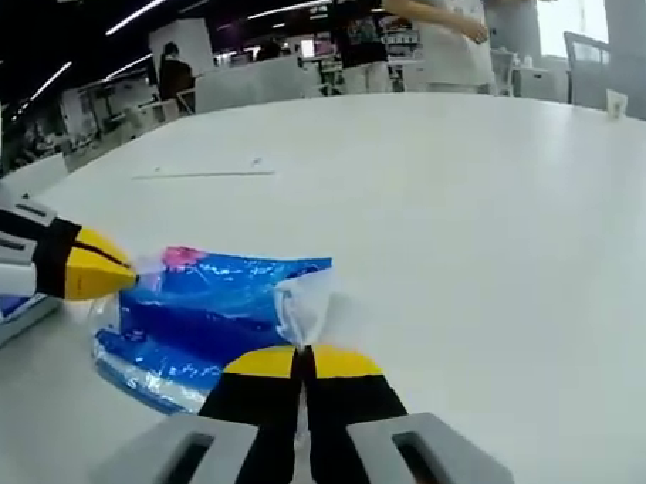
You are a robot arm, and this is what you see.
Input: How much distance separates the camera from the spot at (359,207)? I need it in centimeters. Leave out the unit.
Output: 25.4
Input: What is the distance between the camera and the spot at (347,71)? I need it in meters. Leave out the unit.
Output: 2.311
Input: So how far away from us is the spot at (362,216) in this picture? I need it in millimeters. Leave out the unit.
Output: 241
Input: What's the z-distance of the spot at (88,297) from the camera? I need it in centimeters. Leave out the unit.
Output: 13.3
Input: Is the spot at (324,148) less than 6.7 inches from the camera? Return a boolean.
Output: False
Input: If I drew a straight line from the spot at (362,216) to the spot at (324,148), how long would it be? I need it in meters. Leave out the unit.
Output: 0.194
